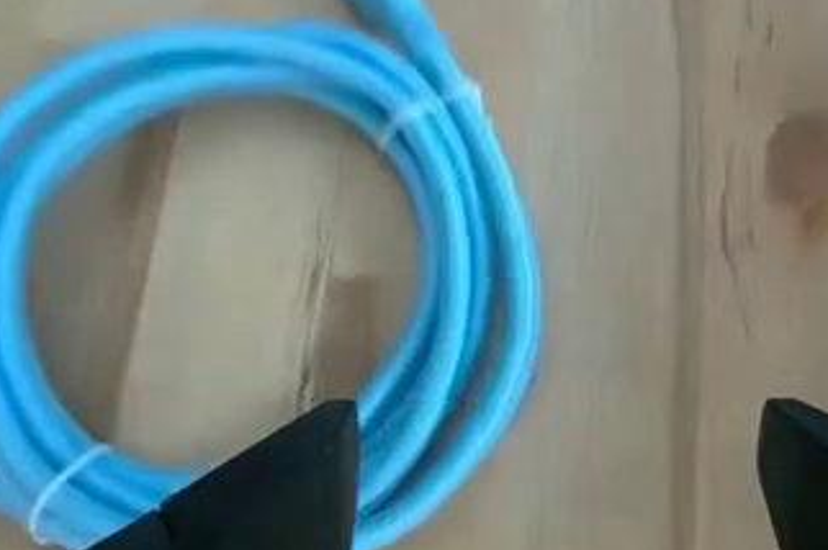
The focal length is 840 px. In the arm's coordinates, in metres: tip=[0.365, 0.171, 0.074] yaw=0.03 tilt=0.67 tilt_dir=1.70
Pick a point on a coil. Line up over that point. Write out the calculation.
Coil: at (502, 314)
Going straight down, the gripper lands at: (569, 481)
Error right in the picture ~ -0.014 m
Error up in the picture ~ 0.035 m
Picture right, in the arm's axes = (cos(yaw), sin(yaw)) = (cos(0.03), sin(0.03)) = (1.000, 0.030)
Picture up, in the arm's axes = (-sin(yaw), cos(yaw)) = (-0.030, 1.000)
Move = error right * picture right + error up * picture up = -0.014 * (1.000, 0.030) + 0.035 * (-0.030, 1.000) = (-0.015, 0.035) m
New position = tip + move = (0.365, 0.171) + (-0.015, 0.035) = (0.350, 0.206) m
Distance to move = sqrt((-0.015)**2 + 0.035**2) = 0.038 m
Lined up already (within 0.02 m)? 0.038 >= 0.02, so no
